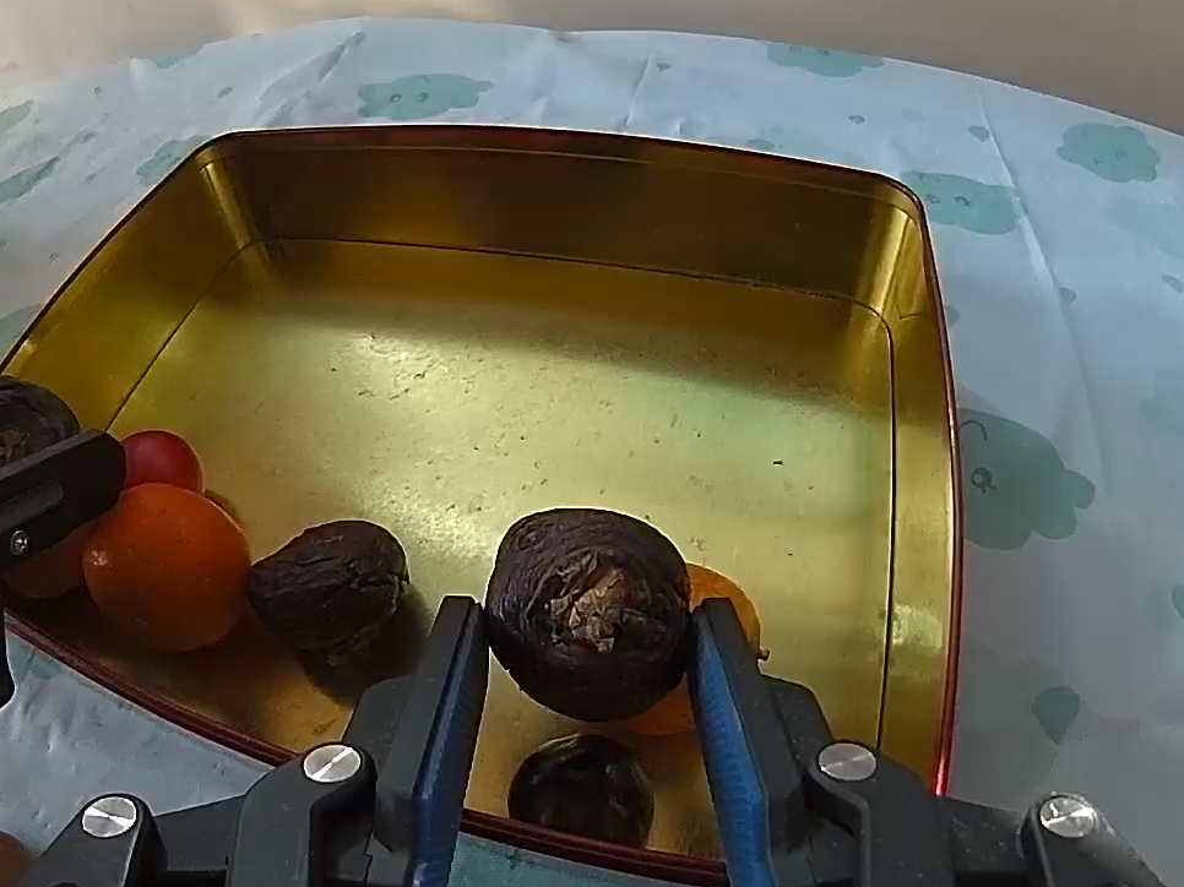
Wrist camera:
1. Is the width of the dark wrinkled fruit at (585, 593) above 2 inches?
Options: Yes | No
No
2. Given the gold tin tray at (441, 333) and the dark wrinkled fruit at (585, 593), return the one closer to the camera.
Options: the gold tin tray | the dark wrinkled fruit
the dark wrinkled fruit
3. Give the 3D distance separating the red fruit at (156, 455) and the gold tin tray at (441, 333).
Options: 11 inches | 4 inches | 6 inches | 2 inches
4 inches
